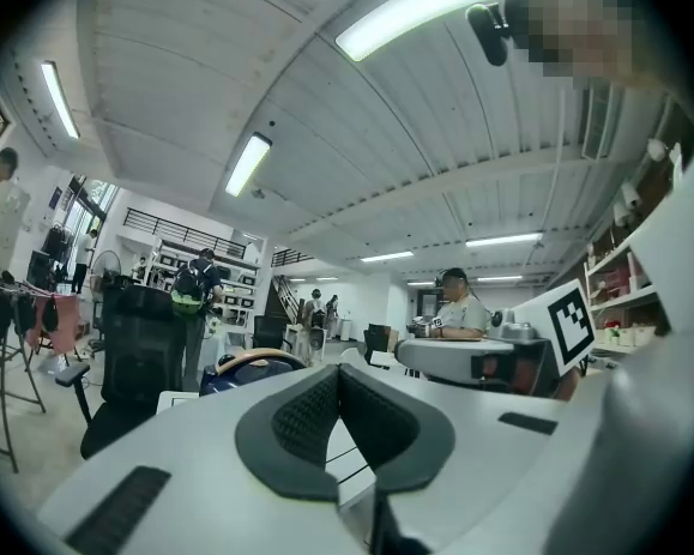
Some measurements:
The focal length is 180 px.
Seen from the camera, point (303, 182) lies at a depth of 2.23 m.
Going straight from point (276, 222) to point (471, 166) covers 3.34 m.
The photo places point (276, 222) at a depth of 3.41 m.
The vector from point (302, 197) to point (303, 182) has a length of 0.33 m.
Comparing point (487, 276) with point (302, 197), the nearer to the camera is point (302, 197).
